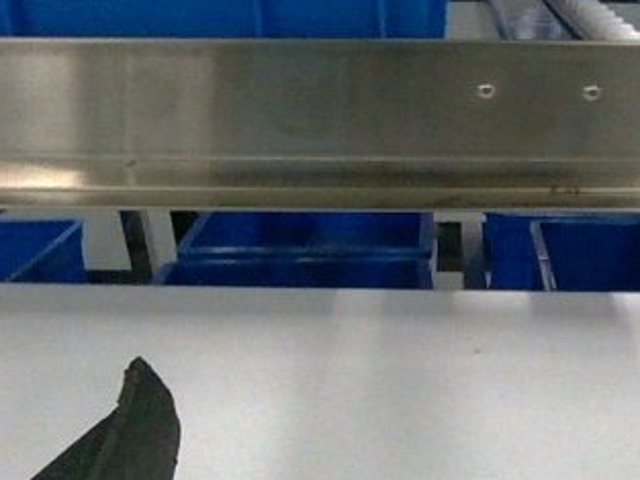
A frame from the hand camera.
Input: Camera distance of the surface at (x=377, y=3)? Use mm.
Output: Around 438 mm.
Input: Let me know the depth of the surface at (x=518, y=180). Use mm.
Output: Around 456 mm.
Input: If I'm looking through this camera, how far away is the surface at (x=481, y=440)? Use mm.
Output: Around 432 mm.
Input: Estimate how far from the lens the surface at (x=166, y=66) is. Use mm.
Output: Around 444 mm.
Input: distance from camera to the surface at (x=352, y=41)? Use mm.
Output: Around 427 mm.
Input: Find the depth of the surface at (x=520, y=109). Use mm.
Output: Around 436 mm.
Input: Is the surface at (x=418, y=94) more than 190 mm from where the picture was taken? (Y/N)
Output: Y.
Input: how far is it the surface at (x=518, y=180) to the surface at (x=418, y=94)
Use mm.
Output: Around 76 mm.
